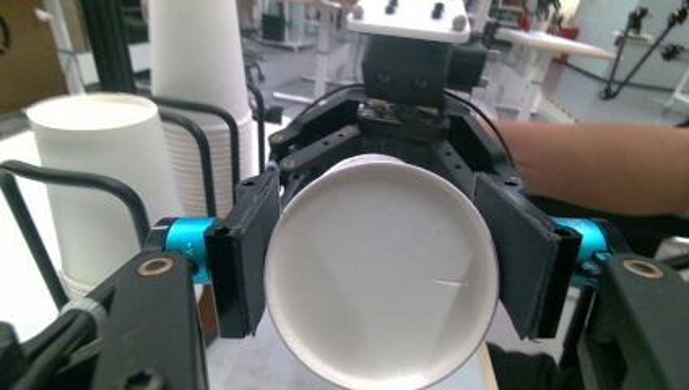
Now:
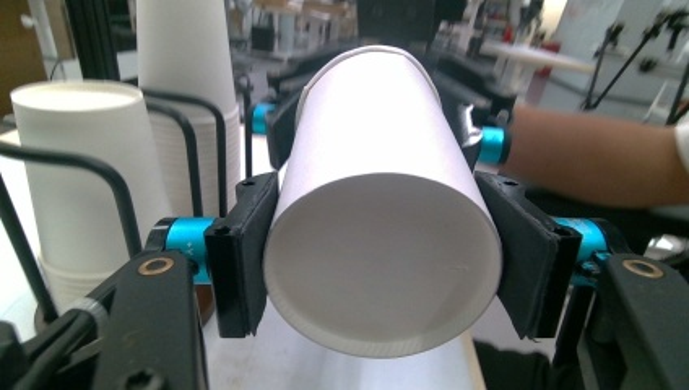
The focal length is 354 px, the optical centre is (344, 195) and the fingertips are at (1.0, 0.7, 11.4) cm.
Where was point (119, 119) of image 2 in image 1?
[134, 135]
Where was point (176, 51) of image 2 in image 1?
[189, 56]
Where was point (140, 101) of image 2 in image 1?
[154, 115]
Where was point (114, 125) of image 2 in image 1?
[129, 142]
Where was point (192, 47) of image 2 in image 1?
[205, 54]
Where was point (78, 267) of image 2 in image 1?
[98, 281]
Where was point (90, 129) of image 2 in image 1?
[105, 146]
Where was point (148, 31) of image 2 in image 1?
[162, 36]
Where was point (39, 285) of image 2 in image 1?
[61, 297]
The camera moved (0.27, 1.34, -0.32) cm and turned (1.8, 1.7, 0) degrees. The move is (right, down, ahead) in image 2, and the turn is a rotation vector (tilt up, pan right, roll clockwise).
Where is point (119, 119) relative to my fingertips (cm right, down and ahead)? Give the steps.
In image 1: (134, 135)
Lens distortion: small
With the camera's turn undone = (134, 135) rotated by (-1.8, -1.7, 0) degrees = (121, 145)
Disparity in y = 145 - 119 = 26 px
Pixels from centre = 145 - 195 = -50 px
Depth = (focal length · move down - pixels from centre · move ahead) / disparity = (354 · 1.34 - (-50) · (-0.32)) / 26 = (474.36 - 16) / 26 = 458.36 / 26 = 17.6 cm
Right of the camera = (x - centre x) · depth / focal length = (119 - 344) · 17.6 / 354 = -11.2 cm
Down from the camera = (y - centre y) · depth / focal length = (119 - 195) · 17.6 / 354 = -3.8 cm
From the fingertips = (right, down, depth) - fingertips = (-11.2, -3.8, 17.6) - (1.0, 0.7, 11.4) = (-12.2, -4.5, 6.2) cm
If I closed now, would that point be between the fingertips? no
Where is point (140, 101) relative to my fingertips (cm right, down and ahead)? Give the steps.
In image 1: (154, 115)
Lens distortion: small
With the camera's turn undone = (154, 115) rotated by (-1.8, -1.7, 0) degrees = (142, 125)
Disparity in y = 125 - 101 = 24 px
Pixels from centre = 125 - 195 = -70 px
Depth = (focal length · move down - pixels from centre · move ahead) / disparity = (354 · 1.34 - (-70) · (-0.32)) / 24 = (474.36 - 22.4) / 24 = 451.96 / 24 = 18.8 cm
Right of the camera = (x - centre x) · depth / focal length = (140 - 344) · 18.8 / 354 = -10.8 cm
Down from the camera = (y - centre y) · depth / focal length = (101 - 195) · 18.8 / 354 = -5.0 cm
From the fingertips = (right, down, depth) - fingertips = (-10.8, -5.0, 18.8) - (1.0, 0.7, 11.4) = (-11.8, -5.7, 7.4) cm
If I closed now, would that point be between the fingertips? no
